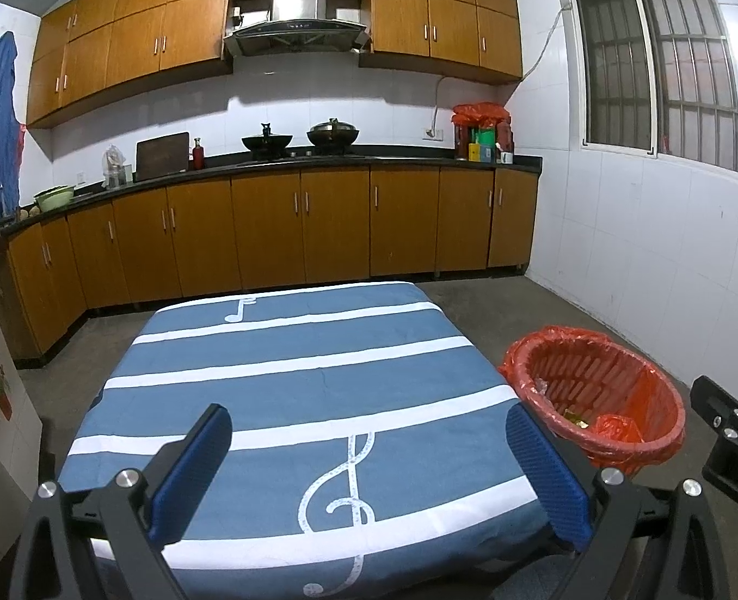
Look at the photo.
Which is more close to camera, the point at column 428, row 417 or the point at column 85, row 339?
Answer: The point at column 428, row 417.
distance from camera to the point at column 192, row 307?
Answer: 61 cm.
The point at column 504, row 232 is it farther from camera than the point at column 106, row 206?
Answer: Yes.
Estimate how far from the lens the point at column 377, row 264 is.
Answer: 197 cm.
Guess how far the point at column 155, row 289 is from the lens.
Answer: 170 cm.
Kindly provide the distance between the point at column 377, row 264 and the point at column 504, row 232.
Answer: 89 cm.
